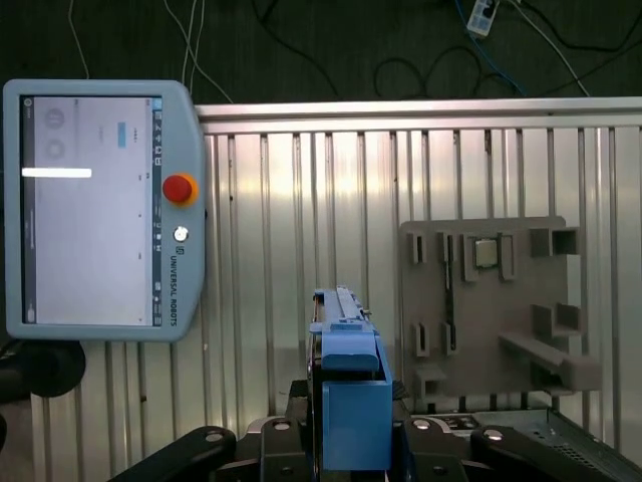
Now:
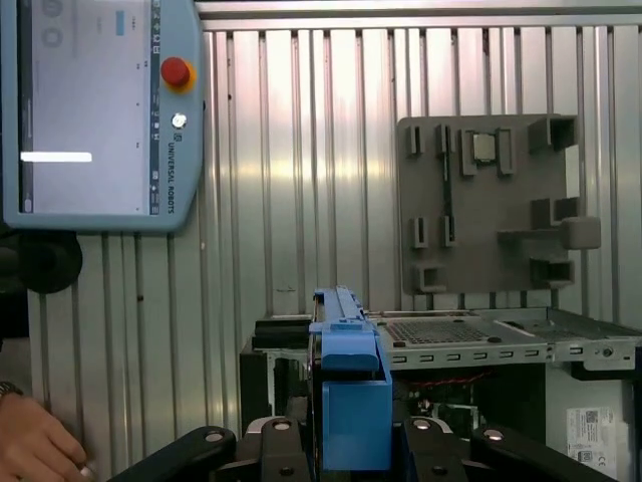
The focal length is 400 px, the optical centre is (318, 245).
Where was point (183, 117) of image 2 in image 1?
[184, 231]
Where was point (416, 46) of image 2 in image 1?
[418, 148]
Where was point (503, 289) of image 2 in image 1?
[503, 391]
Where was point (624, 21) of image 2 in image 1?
[625, 122]
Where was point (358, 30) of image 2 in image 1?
[360, 132]
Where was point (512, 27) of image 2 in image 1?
[514, 129]
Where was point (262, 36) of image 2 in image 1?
[264, 137]
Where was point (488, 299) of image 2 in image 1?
[488, 401]
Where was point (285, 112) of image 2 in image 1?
[287, 215]
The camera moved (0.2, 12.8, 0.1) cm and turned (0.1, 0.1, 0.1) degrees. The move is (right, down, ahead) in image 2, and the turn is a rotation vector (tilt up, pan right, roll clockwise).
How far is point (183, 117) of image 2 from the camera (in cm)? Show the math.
In image 1: (184, 231)
Lens distortion: small
Corrected for the turn = (184, 231) rotated by (-0.1, -0.1, -0.1) degrees = (183, 232)
Disparity in y = 232 - 117 = 115 px
Pixels from centre = 232 - 245 = -13 px
Depth = (focal length · move down - pixels from centre · move ahead) / disparity = (400 · 12.8 - (-13) · 0.1) / 115 = (5120 - (-1.3)) / 115 = 5121.3 / 115 = 44.5 cm
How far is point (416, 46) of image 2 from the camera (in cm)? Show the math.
In image 1: (418, 148)
Lens distortion: small
Corrected for the turn = (418, 148) rotated by (-0.1, -0.1, -0.1) degrees = (417, 149)
Disparity in y = 149 - 46 = 103 px
Pixels from centre = 149 - 245 = -96 px
Depth = (focal length · move down - pixels from centre · move ahead) / disparity = (400 · 12.8 - (-96) · 0.1) / 103 = (5120 - (-9.6)) / 103 = 5129.6 / 103 = 49.8 cm
